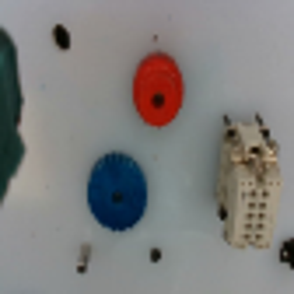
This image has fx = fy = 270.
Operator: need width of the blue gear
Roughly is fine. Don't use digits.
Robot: Six centimetres.
